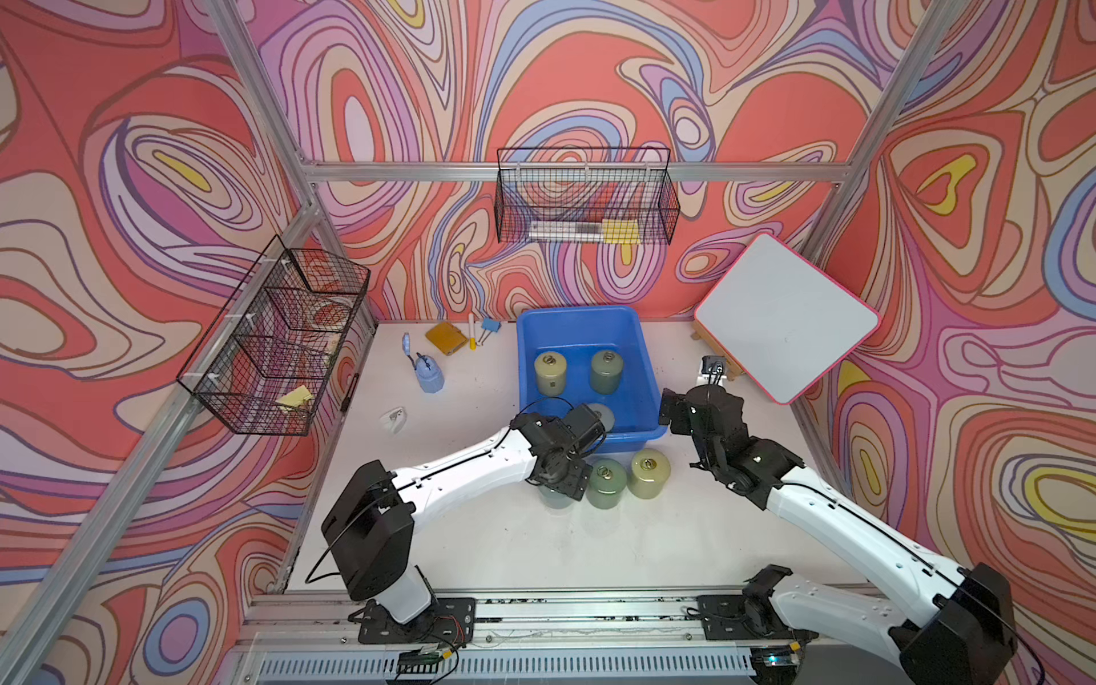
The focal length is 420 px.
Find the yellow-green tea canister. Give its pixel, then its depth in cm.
(650, 467), 83.6 cm
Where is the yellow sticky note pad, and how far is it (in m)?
(448, 339), 1.173 m
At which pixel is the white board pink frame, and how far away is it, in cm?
(784, 323), 114.3 cm
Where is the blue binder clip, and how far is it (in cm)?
(489, 325), 120.7 cm
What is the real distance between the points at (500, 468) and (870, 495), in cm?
83.4
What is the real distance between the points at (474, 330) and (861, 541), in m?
0.968
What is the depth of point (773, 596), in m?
0.633
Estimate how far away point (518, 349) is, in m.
1.009
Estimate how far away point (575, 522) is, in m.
0.863
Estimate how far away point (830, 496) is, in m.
0.498
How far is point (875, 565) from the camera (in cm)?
44.4
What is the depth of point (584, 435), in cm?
65.3
